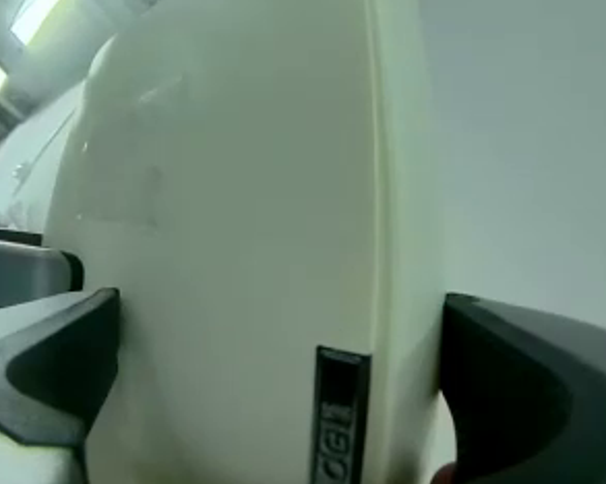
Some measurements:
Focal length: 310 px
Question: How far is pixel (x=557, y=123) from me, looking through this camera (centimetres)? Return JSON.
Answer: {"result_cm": 24.4}

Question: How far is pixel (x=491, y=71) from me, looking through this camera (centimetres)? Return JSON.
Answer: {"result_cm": 29.5}

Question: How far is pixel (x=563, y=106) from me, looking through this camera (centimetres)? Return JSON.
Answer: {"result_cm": 24.3}

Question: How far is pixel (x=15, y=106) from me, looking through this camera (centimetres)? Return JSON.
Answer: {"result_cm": 305.5}

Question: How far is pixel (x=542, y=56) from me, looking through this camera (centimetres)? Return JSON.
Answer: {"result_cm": 26.6}

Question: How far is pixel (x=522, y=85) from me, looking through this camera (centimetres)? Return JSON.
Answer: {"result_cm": 27.2}

